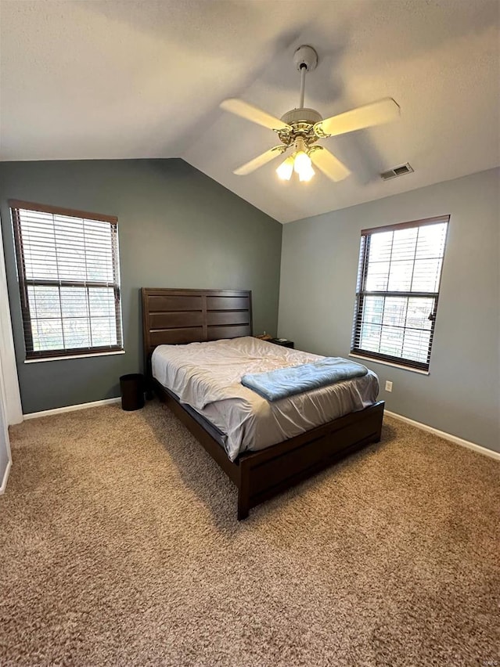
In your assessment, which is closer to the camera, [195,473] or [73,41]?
[73,41]

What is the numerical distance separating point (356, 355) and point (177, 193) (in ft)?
10.2

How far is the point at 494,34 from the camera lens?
1584 mm

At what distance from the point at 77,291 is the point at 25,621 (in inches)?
106

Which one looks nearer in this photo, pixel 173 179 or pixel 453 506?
pixel 453 506

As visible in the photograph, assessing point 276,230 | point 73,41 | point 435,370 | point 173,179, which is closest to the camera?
point 73,41

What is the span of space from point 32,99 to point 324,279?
3.35 m

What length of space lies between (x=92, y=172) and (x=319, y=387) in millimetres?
3204

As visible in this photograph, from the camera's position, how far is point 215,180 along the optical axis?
3.78m

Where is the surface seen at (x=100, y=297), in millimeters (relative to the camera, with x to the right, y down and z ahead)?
(-1747, -427, 3189)

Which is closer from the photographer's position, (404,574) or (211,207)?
(404,574)

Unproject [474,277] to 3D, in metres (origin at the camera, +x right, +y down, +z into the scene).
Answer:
(2.08, -0.52, 2.54)

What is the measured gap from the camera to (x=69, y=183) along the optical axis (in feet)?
9.28

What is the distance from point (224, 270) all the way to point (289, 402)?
266cm

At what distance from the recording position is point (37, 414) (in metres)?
2.92

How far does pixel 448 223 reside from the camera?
268 centimetres

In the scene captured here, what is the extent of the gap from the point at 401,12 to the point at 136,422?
12.3 ft

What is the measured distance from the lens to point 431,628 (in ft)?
4.01

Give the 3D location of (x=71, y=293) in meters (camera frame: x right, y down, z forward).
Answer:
(-1.96, -0.44, 3.00)

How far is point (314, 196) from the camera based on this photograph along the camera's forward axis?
352cm

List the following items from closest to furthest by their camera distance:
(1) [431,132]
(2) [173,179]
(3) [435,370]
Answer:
(1) [431,132]
(3) [435,370]
(2) [173,179]

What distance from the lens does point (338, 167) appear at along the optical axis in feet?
9.13

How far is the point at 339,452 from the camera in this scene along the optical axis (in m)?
2.31
